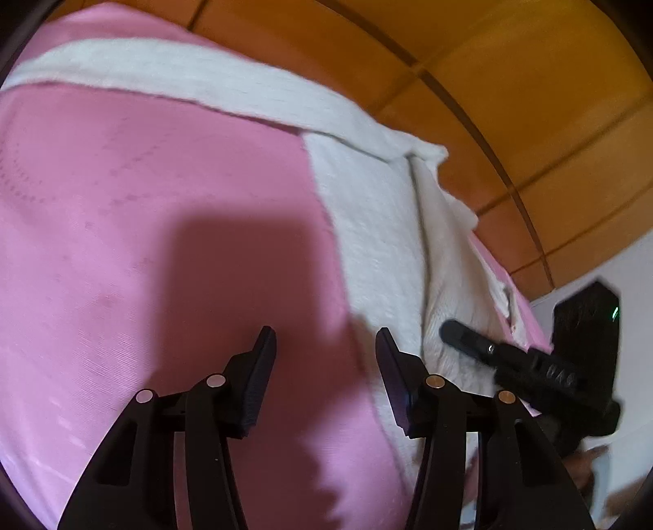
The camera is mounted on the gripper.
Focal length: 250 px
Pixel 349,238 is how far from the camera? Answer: Around 243 mm.
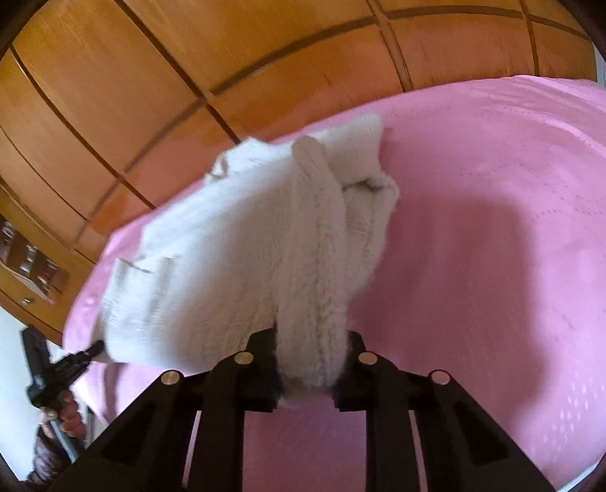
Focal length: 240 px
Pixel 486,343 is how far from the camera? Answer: Around 108 mm.
